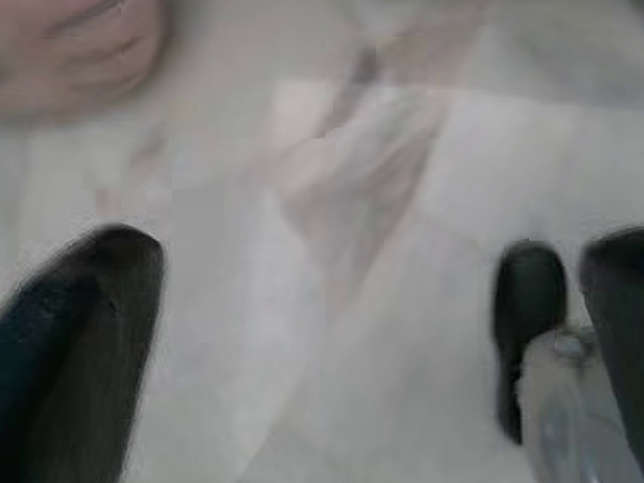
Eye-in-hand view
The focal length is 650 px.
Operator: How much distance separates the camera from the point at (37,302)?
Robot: Looks like 7.2 cm.
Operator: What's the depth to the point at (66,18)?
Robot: 50.2 cm, roughly.
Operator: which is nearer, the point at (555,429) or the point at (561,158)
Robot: The point at (555,429), by the look of it.
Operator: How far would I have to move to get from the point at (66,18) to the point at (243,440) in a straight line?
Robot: Around 41.9 cm.
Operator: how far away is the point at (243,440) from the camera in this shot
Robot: It's about 65.4 cm away.
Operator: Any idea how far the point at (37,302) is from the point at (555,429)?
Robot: Around 32.9 cm, point to point.
